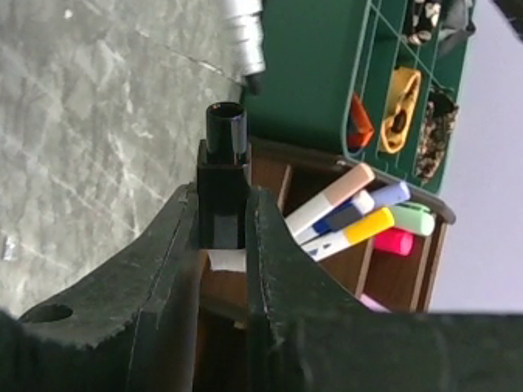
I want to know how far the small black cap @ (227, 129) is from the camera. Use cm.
Approx. 13.2 centimeters
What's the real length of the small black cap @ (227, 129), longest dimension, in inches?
Approx. 0.5 inches
